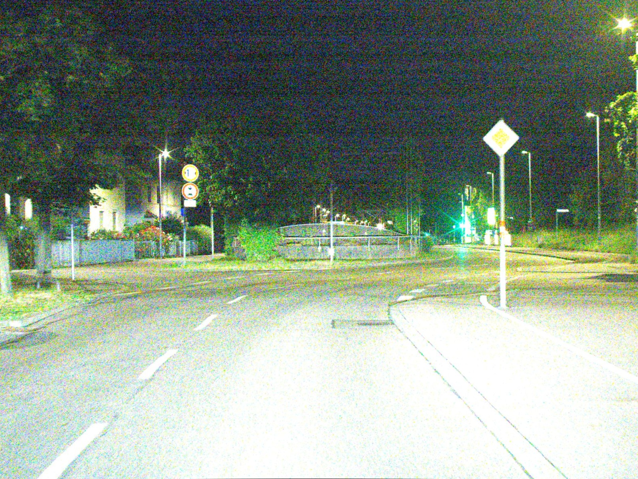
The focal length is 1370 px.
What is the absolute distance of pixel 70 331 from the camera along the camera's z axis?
19262 mm

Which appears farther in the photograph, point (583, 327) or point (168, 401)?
point (583, 327)

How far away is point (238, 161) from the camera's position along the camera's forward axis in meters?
51.1

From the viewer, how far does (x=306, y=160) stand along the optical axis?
50595 millimetres

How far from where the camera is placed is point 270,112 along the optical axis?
51.0m

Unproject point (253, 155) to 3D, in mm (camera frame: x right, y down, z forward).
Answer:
(-2428, -3093, 50840)

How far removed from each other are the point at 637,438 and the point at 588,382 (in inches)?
119

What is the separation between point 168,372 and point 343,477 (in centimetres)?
558

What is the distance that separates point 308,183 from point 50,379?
38.4m

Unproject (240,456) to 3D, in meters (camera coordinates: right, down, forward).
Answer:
(-0.49, 1.35, 8.54)

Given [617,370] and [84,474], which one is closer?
[84,474]

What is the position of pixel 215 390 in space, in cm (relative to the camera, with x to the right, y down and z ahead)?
(-90, 130, 1182)

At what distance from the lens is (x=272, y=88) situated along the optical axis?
51.5m

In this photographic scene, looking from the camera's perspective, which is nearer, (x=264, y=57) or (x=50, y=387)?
(x=50, y=387)

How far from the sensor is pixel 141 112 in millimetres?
36726

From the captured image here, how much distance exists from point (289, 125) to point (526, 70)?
30548 mm

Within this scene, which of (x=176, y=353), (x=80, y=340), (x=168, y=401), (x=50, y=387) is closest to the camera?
(x=168, y=401)

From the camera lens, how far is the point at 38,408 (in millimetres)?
10940

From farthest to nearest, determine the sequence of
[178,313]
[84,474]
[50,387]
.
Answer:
[178,313], [50,387], [84,474]

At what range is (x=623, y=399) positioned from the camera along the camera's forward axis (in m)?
11.0

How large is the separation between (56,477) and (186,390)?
13.1ft

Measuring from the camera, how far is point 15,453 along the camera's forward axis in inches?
351

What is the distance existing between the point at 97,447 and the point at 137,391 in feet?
9.39
